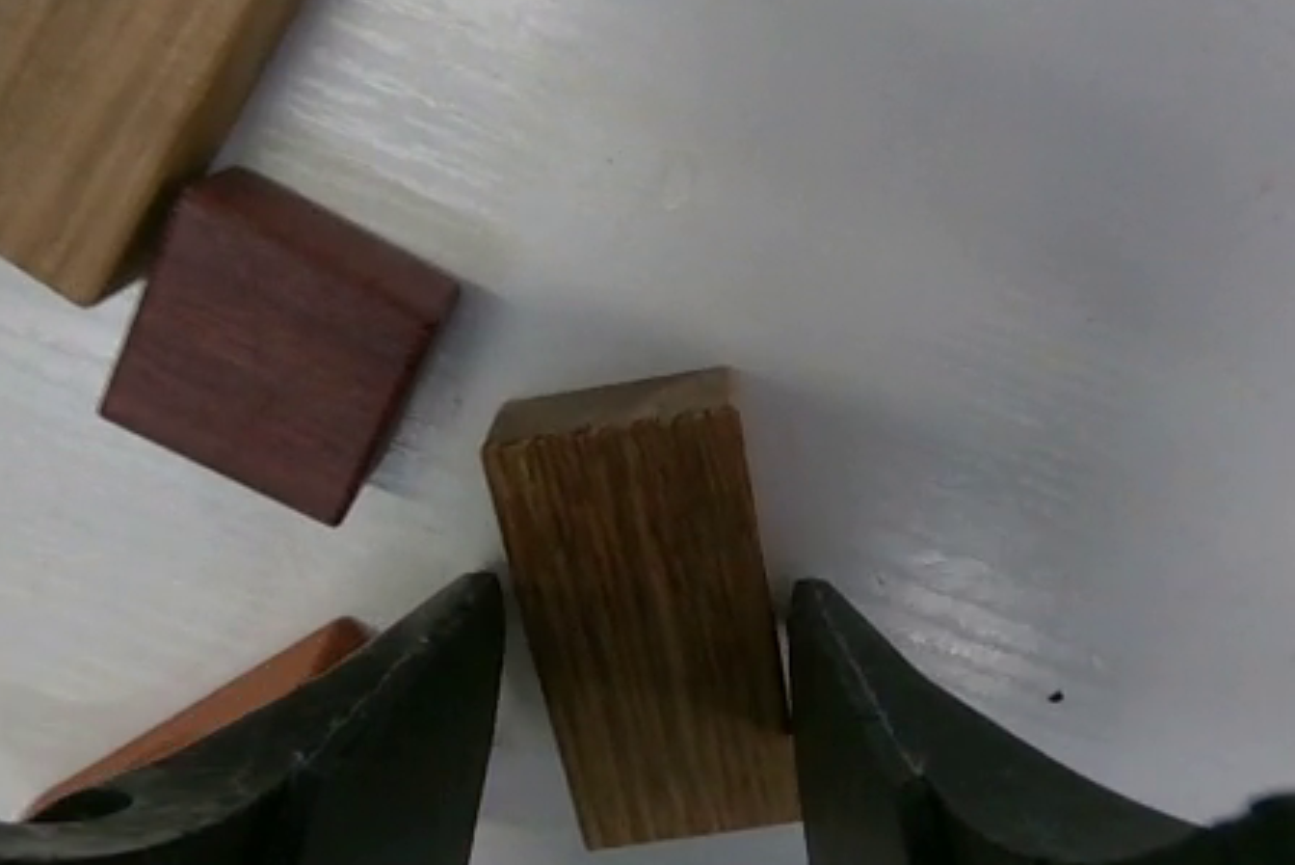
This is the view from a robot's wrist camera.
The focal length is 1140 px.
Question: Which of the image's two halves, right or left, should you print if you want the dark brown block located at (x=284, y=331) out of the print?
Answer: Right.

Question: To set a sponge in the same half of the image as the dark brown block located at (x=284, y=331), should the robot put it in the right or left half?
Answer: Left.

